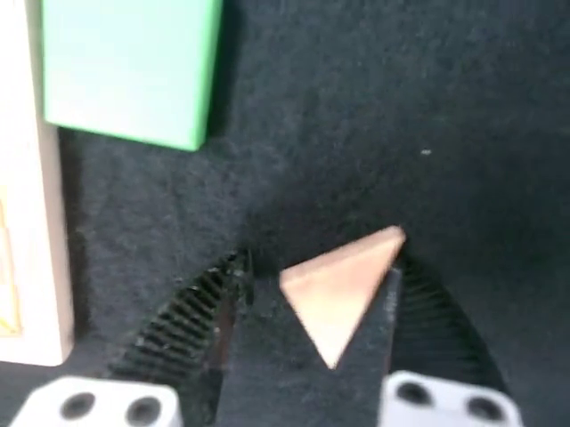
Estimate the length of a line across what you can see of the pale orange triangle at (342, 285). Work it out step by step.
Real size ≈ 2.2 cm
Edges: (302, 263), (370, 301)
Size in pixels = √((370 − 302)² + (301 − 263)²) = 78 px
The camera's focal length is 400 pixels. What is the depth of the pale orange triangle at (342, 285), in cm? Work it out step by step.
Depth = focal length × real size / size in pixels = 400 × 2.2 / 78 = 11.3 cm
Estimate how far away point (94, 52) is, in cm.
8.8
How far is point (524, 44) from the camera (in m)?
0.090
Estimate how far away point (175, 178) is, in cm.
10.7
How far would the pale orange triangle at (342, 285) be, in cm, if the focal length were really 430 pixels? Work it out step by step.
Depth = focal length × real size / size in pixels = 430 × 2.2 / 78 = 12.1 cm
